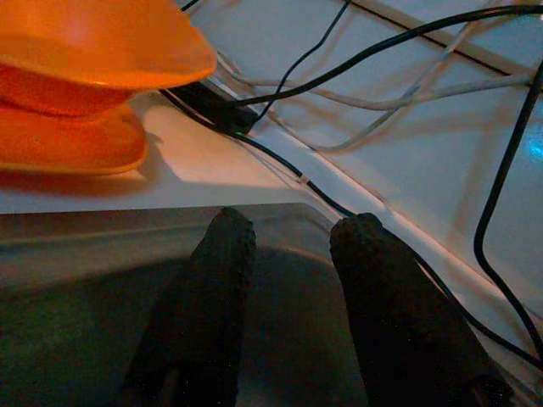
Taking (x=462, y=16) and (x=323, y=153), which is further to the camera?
(x=323, y=153)

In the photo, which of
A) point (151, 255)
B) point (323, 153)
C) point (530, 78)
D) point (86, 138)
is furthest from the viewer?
point (323, 153)

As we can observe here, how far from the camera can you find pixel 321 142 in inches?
15.74

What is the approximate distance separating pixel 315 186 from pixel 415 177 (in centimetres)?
10.5

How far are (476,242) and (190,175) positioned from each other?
0.22 m

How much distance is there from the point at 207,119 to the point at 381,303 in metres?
0.37

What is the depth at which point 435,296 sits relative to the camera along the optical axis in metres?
0.07

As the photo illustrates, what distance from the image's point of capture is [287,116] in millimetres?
420

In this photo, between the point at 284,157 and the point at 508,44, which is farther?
the point at 284,157

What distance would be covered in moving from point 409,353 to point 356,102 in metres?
0.29

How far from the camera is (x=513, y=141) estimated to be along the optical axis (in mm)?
237

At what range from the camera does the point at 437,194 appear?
1.094 feet

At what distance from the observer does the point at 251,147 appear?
1.328 feet

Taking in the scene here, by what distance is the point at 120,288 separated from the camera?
0.480 feet

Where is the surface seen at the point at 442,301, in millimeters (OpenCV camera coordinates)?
(33, 20, 65)

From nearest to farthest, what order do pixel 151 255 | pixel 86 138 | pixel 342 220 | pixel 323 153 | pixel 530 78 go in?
pixel 342 220 < pixel 151 255 < pixel 86 138 < pixel 530 78 < pixel 323 153

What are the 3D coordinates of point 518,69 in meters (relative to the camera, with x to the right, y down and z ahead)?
(0.204, -0.108, 0.275)

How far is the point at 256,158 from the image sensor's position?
14.97 inches

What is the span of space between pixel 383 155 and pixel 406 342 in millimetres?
321

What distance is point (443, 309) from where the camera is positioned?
0.206 feet

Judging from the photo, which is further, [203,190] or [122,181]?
[203,190]

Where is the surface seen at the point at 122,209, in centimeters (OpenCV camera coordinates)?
(-7.8, 0.5, 17.6)

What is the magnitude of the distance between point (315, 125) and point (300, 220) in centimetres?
15.0
